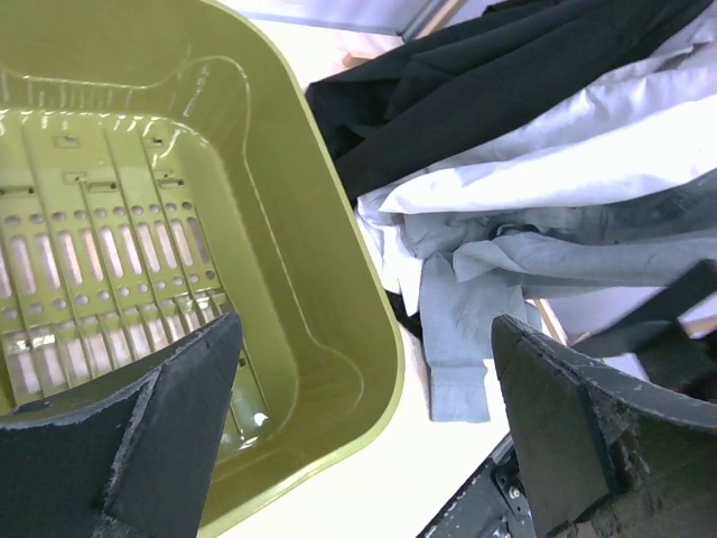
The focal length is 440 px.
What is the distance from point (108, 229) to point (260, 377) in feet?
0.640

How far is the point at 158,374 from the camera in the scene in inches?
3.67

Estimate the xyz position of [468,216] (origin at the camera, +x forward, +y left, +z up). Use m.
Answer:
(0.551, -0.132, 0.067)

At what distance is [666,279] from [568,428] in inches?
15.33

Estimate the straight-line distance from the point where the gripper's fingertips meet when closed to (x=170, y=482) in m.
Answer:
0.074

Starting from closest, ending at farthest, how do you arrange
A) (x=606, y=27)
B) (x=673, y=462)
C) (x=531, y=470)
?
(x=673, y=462) → (x=531, y=470) → (x=606, y=27)

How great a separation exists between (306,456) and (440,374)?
0.317 m

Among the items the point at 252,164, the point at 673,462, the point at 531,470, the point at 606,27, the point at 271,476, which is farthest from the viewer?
the point at 252,164

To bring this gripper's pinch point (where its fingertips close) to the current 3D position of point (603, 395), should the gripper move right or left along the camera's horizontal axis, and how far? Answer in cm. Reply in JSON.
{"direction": "right", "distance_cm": 4.3}

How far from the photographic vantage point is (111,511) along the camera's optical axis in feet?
0.248

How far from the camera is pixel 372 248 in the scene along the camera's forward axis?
0.555 m

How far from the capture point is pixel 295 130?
0.399m

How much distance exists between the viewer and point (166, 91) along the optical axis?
437 millimetres

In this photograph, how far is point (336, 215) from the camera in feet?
1.229

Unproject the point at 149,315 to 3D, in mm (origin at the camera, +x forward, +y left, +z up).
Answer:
(386, 190, -40)

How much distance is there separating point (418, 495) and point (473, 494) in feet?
0.285

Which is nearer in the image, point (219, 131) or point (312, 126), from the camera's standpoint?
point (312, 126)

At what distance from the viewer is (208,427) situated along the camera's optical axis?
4.73 inches

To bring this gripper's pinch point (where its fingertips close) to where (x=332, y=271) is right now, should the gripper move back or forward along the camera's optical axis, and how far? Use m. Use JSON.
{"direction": "forward", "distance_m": 0.240}

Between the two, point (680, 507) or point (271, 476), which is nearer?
point (680, 507)

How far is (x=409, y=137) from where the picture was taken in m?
0.456

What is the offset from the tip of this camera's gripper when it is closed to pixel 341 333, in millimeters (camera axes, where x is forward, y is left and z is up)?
(241, 22, -37)

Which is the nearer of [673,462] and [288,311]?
[673,462]

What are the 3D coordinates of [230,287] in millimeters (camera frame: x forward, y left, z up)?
(440, 135, -18)

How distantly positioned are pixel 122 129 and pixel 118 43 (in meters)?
0.093

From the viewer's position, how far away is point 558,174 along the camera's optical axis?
0.402 meters

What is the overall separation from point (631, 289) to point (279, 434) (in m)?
0.677
